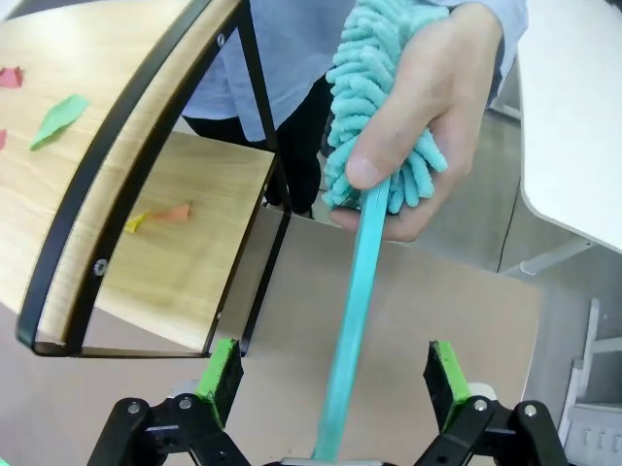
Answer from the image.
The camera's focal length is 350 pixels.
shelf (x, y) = [127, 146]
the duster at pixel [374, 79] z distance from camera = 166 millimetres
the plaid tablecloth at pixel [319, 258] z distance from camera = no plaid tablecloth in this image
